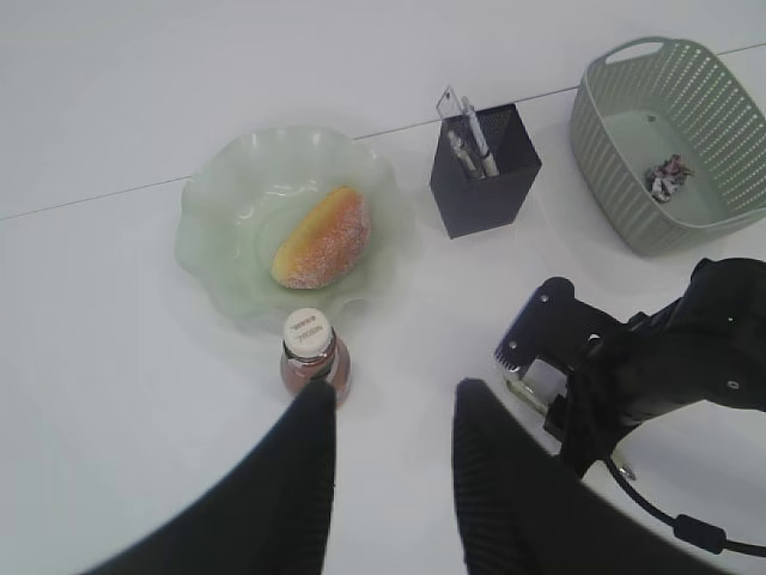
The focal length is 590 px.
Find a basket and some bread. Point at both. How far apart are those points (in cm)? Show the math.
Basket: pixel (672, 101), depth ≈ 66.3 cm
Bread: pixel (326, 244), depth ≈ 53.7 cm
Offset in the image plane ≈ 40.9 cm
Depth offset = 66.3 - 53.7 = 12.6 cm
Straight-line distance = sqrt(offset in the image plane^2 + depth offset^2) = sqrt(40.9^2 + 12.6^2) = 42.8 cm
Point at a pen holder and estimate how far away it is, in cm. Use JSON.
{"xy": [487, 203], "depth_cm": 55.8}
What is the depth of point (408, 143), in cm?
66.0
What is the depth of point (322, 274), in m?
0.547
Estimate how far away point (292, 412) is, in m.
0.102
